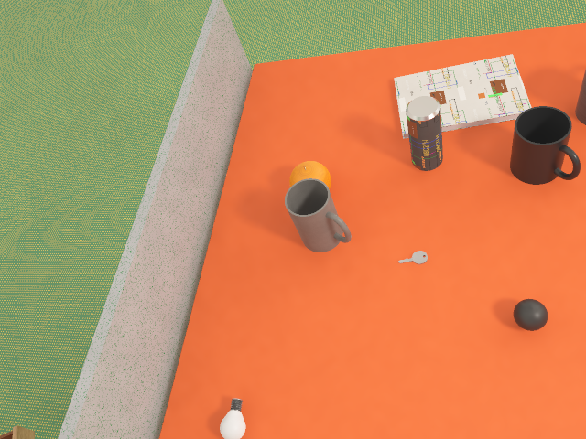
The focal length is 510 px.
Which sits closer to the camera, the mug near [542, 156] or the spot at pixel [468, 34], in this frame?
The mug near [542, 156]

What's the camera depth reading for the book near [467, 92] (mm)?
951 millimetres

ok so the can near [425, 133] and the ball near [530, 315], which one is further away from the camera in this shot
The can

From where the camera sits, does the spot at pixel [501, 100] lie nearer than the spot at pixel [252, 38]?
Yes

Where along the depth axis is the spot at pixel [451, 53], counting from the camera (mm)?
1037 millimetres

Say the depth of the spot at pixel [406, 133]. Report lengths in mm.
941 millimetres

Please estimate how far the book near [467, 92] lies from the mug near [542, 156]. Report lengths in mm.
235 millimetres

